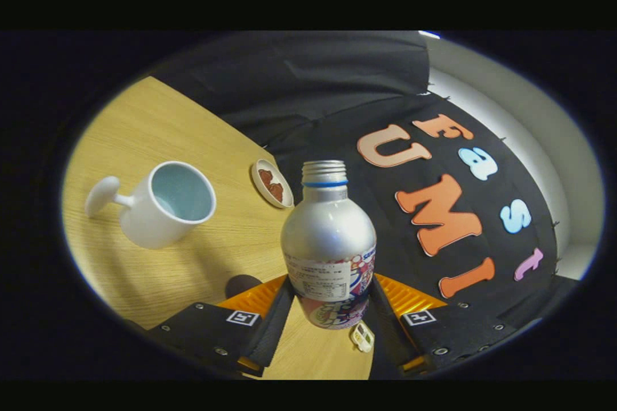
Determine the physical width of the bottle.

5.9 cm

